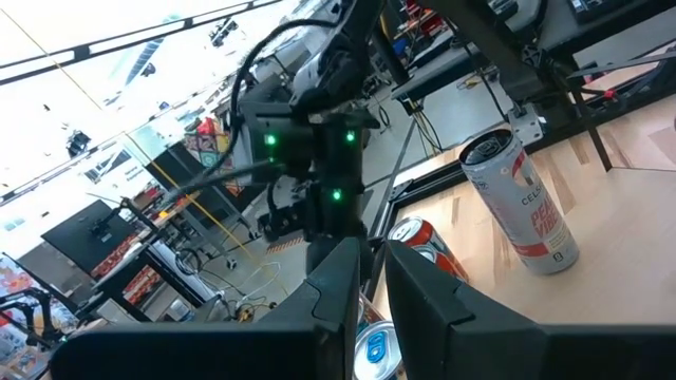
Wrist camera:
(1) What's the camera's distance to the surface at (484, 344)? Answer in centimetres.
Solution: Roughly 4.9 centimeters.
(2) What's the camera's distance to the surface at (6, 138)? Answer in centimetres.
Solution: Roughly 338.9 centimeters.
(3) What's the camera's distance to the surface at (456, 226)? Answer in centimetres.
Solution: Roughly 60.3 centimeters.
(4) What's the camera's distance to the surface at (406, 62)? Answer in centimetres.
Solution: Roughly 117.2 centimeters.
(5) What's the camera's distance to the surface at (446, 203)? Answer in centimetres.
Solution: Roughly 68.6 centimeters.
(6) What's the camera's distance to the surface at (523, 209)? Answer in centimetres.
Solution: Roughly 32.5 centimeters.
